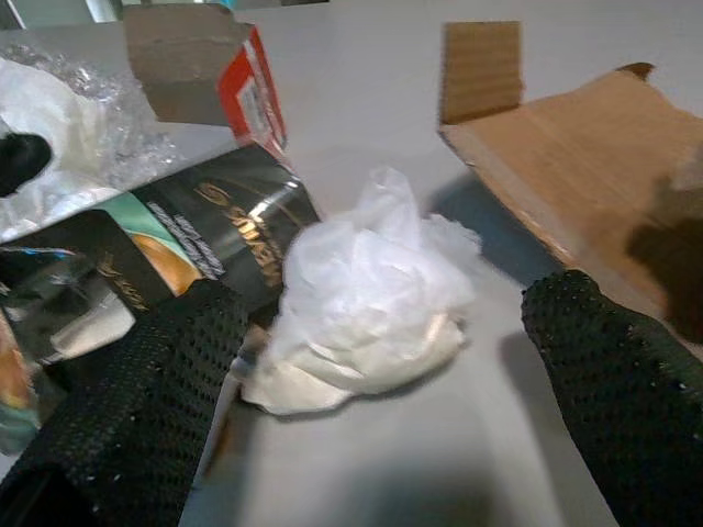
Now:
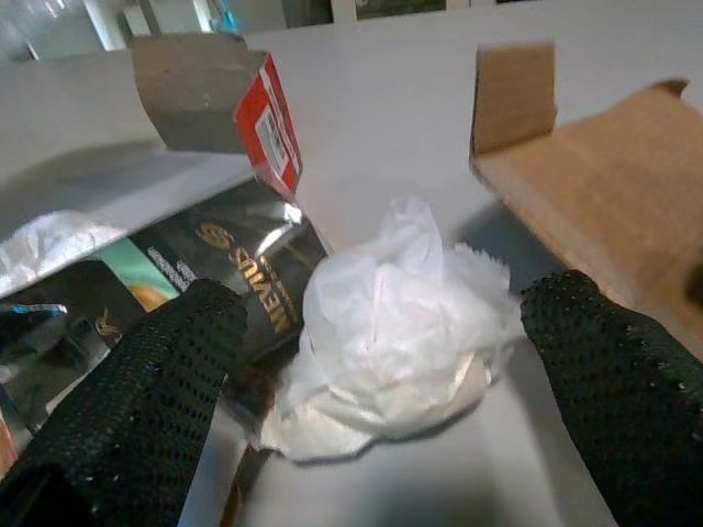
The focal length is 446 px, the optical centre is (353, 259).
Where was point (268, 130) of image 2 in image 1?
[251, 100]
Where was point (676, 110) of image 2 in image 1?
[640, 91]
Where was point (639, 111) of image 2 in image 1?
[604, 90]
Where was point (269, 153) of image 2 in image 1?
[251, 122]
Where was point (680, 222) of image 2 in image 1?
[630, 192]
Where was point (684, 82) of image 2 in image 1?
[647, 65]
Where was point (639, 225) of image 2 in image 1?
[594, 194]
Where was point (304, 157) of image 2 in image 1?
[288, 129]
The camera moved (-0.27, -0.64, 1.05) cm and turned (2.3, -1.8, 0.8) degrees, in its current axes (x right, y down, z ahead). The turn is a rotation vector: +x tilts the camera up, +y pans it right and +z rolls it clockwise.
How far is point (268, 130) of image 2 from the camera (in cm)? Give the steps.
Match in image 1: (251, 100)
Lens distortion: small
Corrected for the turn = (251, 100) rotated by (-2.3, 1.8, -0.8) degrees = (265, 122)
Shift in y = 122 - 130 = -8 px, too small to triangulate
Depth: about 18.9 cm
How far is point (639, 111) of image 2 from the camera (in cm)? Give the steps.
Match in image 1: (604, 90)
Lens distortion: small
Corrected for the turn = (604, 90) rotated by (-2.3, 1.8, -0.8) degrees = (617, 104)
Shift in x = 617 - 639 = -22 px
Pixels from centre = 617 - 353 = 264 px
Depth = (focal length * move right - pixels from centre * move ahead) / shift = (446 * (-0.27) - 264 * 1.05) / (-22) = (-120.42 - 277.2) / (-22) = -397.62 / (-22) = 18.1 cm
